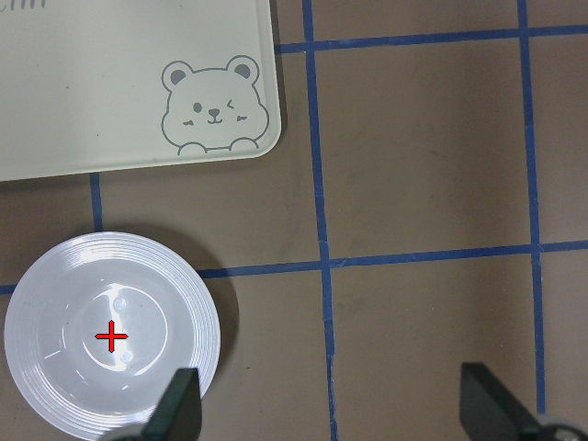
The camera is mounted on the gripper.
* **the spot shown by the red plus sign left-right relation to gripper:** Left.
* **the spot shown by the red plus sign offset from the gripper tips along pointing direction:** 0.30m.
